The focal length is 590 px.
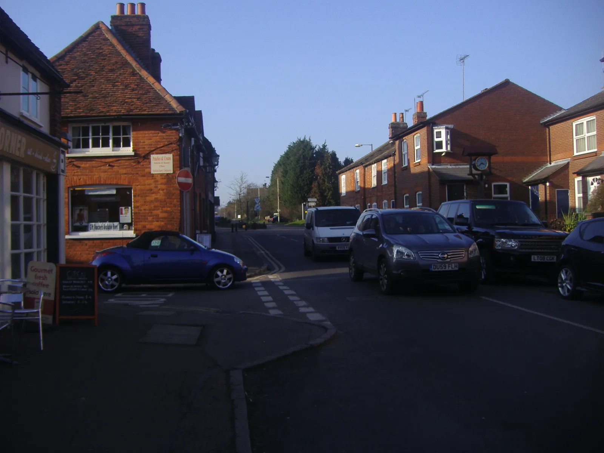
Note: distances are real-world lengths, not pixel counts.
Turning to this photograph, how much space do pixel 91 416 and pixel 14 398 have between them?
830 mm

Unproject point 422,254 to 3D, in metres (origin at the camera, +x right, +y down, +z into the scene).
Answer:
(2.34, 0.55, 11.51)

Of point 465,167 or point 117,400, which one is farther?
point 465,167

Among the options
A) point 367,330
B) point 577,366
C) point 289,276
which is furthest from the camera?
point 289,276

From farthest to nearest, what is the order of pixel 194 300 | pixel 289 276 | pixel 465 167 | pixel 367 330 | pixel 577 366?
1. pixel 465 167
2. pixel 289 276
3. pixel 194 300
4. pixel 367 330
5. pixel 577 366

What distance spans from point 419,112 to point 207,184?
1516 cm

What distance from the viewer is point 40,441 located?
4.15 meters

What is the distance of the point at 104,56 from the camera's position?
73.4 ft

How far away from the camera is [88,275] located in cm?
892

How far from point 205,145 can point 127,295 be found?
907 inches

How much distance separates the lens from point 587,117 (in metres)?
29.5

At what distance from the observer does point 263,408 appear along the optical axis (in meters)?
5.24

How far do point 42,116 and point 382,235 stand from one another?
7492 mm

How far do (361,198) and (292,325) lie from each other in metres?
44.6

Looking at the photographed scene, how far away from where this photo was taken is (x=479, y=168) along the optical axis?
22.0m

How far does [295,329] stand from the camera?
345 inches

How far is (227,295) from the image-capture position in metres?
13.4

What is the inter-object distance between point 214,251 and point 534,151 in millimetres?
27203

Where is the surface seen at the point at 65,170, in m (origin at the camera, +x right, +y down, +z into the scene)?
(-5.00, -1.18, 12.53)

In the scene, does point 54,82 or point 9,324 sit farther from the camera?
point 54,82

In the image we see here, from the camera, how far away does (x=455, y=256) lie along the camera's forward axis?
38.0ft

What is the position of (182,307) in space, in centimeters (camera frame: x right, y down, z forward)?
(-228, 155, 1130)

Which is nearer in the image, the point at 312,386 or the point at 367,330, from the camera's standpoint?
the point at 312,386
